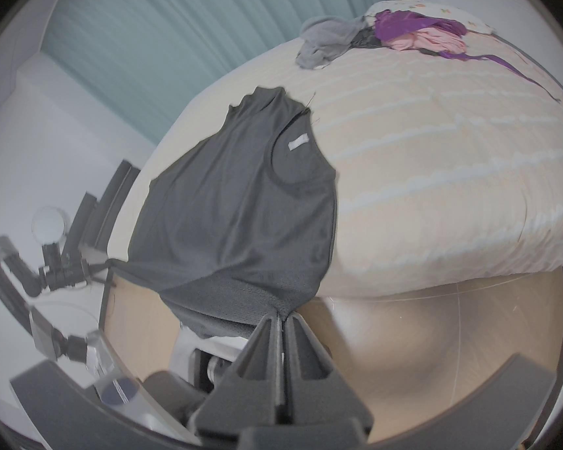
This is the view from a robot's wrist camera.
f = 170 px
Determine whether the spot at pixel column 326, row 78 or the spot at pixel column 364, row 362 is closer to the camera.
Answer:
The spot at pixel column 326, row 78.
Determine whether the spot at pixel column 176, row 223 or the spot at pixel column 177, row 140 is closer to the camera.
Answer:
The spot at pixel column 176, row 223.
Determine whether the spot at pixel column 223, row 172 or the spot at pixel column 345, row 319 is closer to the camera.
Answer:
The spot at pixel column 223, row 172.
